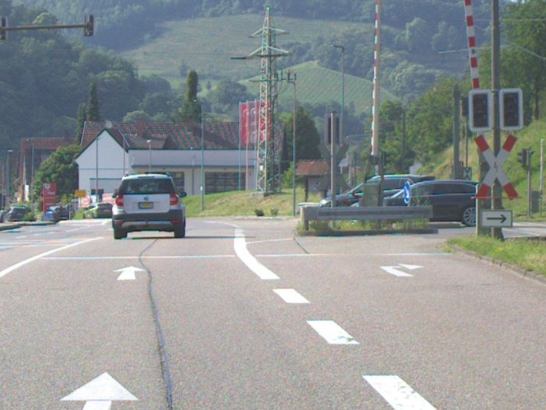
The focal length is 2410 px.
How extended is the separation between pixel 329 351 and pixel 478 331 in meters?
2.49

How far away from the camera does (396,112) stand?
62055 mm

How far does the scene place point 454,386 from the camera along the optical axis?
15959 millimetres

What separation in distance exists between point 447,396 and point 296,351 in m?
3.57

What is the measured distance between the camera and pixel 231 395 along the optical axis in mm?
15344

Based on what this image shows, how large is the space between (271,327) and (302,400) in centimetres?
637

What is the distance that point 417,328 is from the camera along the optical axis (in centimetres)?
2103

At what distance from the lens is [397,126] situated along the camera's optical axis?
204 ft

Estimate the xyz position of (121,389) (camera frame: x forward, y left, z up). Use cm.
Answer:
(1560, 98, -119)

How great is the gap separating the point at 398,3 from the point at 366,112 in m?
3.07

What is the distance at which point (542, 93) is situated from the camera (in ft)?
150

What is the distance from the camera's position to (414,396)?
15260 millimetres

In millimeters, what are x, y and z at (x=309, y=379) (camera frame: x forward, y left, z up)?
(16463, -250, -1179)

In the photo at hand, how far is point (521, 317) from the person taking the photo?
2276 centimetres

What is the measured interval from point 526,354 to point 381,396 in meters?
3.28

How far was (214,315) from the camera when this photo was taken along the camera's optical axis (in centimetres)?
2318

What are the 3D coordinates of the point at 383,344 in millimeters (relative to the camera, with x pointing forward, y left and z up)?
(19318, -880, -1103)
